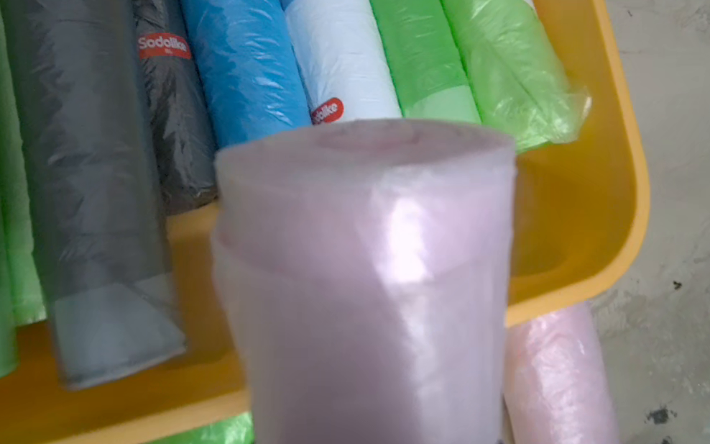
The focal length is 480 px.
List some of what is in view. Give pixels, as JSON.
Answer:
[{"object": "pink roll", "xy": [368, 309]}]

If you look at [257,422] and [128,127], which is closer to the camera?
[257,422]

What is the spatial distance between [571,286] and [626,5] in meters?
0.224

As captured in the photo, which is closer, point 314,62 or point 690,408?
point 314,62

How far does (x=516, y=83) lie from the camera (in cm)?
22.6

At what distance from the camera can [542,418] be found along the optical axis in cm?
24.0

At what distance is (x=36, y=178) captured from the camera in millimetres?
161

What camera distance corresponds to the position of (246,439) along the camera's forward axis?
0.679 ft

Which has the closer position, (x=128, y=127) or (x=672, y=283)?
(x=128, y=127)

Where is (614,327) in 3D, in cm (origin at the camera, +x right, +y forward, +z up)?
(15.6, 29.0, -5.8)

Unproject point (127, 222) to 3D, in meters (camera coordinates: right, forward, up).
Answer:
(-0.075, 0.164, 0.001)

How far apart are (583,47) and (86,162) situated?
22.4 cm

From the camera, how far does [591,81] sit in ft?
0.754

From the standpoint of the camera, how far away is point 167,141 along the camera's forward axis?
18.5 cm

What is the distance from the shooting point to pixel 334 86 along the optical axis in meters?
0.223

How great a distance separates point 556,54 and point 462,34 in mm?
52

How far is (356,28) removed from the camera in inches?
8.81

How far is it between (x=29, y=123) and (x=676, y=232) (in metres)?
0.352
